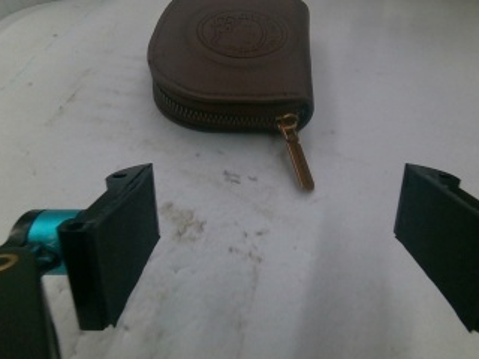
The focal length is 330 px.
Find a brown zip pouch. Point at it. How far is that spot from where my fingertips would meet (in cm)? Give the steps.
Where the fingertips would meet: at (276, 201), depth: about 11.4 cm
Brown zip pouch: at (229, 51), depth: about 16.3 cm
Forward = object depth - fingertip depth = 16.3 - 11.4 = 4.9 cm
Right of the fingertips: about -1.9 cm
Down from the fingertips: about -7.2 cm
Distance = sqrt(forward^2 + right^2 + down^2) = sqrt(4.9^2 + (-1.9)^2 + (-7.2)^2) = 8.9 cm
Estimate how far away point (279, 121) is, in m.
0.15
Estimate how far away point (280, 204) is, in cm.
14.4
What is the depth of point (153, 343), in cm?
10.8
